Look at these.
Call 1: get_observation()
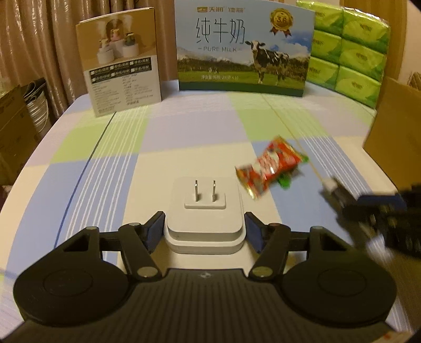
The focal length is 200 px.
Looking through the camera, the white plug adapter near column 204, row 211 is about 14.0cm away.
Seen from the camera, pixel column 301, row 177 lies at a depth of 20.5cm.
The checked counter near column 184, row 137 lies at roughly 26.2cm from the camera.
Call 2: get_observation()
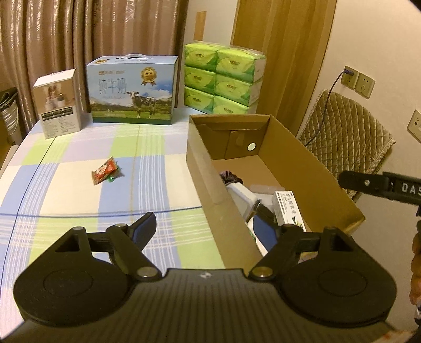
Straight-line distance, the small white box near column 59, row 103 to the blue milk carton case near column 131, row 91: 22.8cm.
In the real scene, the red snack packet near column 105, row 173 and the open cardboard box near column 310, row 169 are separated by 43.4cm, point to point.
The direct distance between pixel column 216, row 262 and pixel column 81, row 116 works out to 58.2cm.
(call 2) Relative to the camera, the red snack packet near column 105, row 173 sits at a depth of 39.3cm.
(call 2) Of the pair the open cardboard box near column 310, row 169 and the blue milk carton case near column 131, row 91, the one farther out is the blue milk carton case.
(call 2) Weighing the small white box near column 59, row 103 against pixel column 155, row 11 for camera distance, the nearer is the small white box near column 59, row 103.
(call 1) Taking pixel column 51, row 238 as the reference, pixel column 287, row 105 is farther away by 19.8cm.
